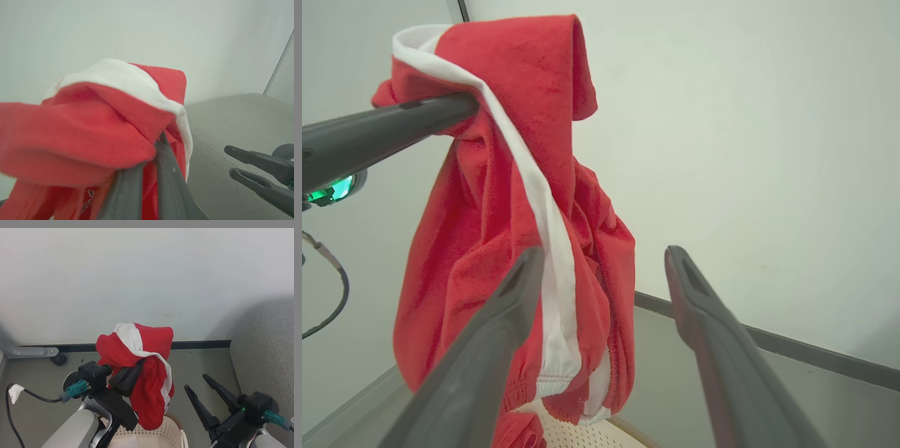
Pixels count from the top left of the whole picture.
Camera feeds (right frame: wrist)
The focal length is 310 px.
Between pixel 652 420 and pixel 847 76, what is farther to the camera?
pixel 652 420

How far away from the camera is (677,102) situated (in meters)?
0.523

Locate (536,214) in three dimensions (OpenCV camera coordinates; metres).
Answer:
(-0.030, -0.004, 0.148)

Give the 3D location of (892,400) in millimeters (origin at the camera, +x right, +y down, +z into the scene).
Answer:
(520, 314, 471)

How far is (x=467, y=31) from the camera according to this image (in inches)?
5.64

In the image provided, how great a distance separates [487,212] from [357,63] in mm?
650

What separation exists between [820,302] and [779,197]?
20.6 centimetres

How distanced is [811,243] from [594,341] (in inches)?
18.53

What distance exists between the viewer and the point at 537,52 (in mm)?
136

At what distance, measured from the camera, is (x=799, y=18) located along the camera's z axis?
0.378 m

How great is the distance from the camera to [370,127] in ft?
0.428

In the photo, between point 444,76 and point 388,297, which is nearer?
point 444,76

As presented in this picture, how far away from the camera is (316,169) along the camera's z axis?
126 millimetres

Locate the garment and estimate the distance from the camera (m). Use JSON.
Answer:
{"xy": [509, 212], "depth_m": 0.155}

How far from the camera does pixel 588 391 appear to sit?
0.591 ft

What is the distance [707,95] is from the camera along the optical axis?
19.18 inches

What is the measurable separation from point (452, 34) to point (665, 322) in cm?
74.8
